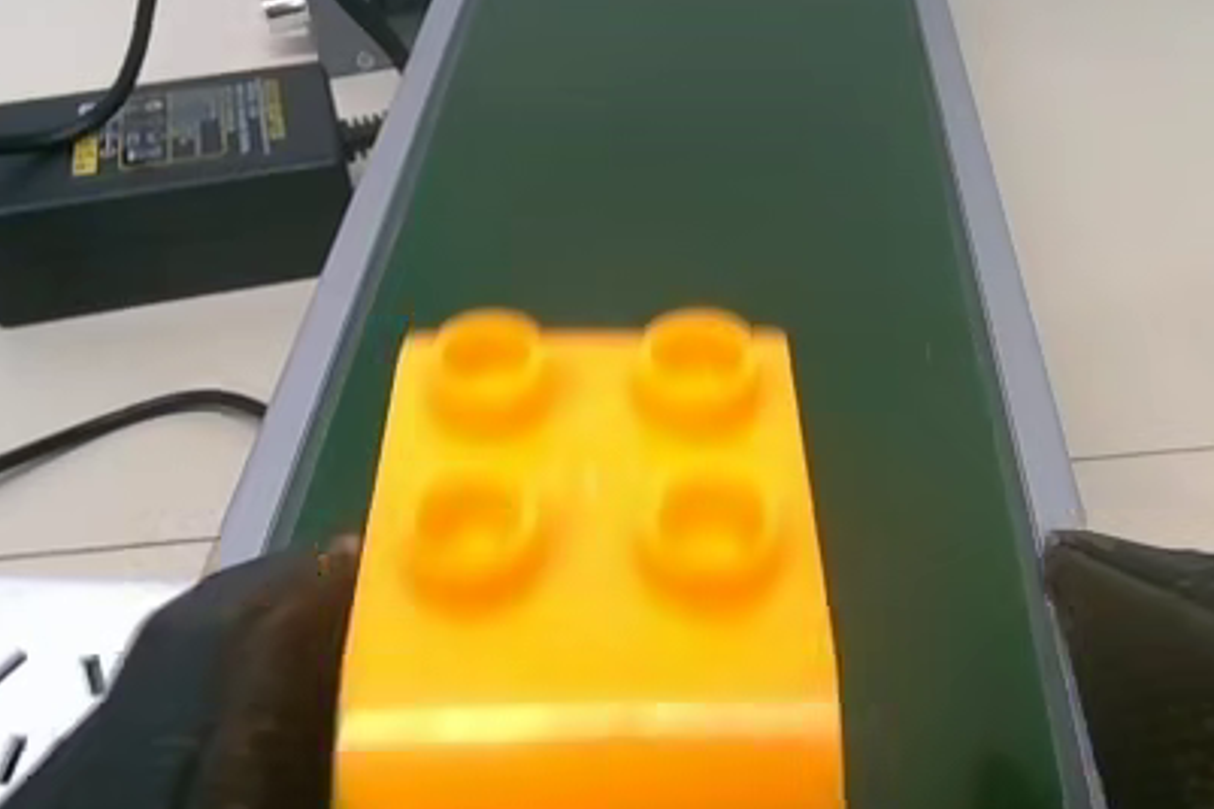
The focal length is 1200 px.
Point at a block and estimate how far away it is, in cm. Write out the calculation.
Position in the image: (591, 674)
Edges: (340, 712), (840, 712)
Size in the image = 840 − 340 = 500 px
Actual size ≈ 3.2 cm
Depth = focal length × actual size / size in the image = 1200 × 3.2 / 500 = 7.7 cm
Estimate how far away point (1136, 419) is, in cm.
24.3
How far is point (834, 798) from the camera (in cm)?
7.4
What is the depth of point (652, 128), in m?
0.187
